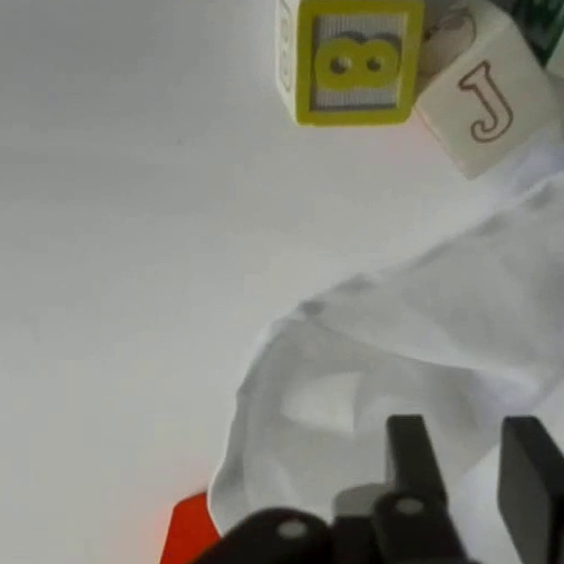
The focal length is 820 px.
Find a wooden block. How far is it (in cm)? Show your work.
Location: (486, 103)
Edge pixels: (436, 25), (520, 144)
Apparent size = √((520 - 436)² + (144 - 25)²) = 146 px
Actual size ≈ 3.8 cm
Distance from the camera = focal length × actual size / apparent size = 820 × 3.8 / 146 = 21.3 cm
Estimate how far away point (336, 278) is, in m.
0.271
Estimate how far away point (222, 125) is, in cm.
23.0
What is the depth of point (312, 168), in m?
0.244
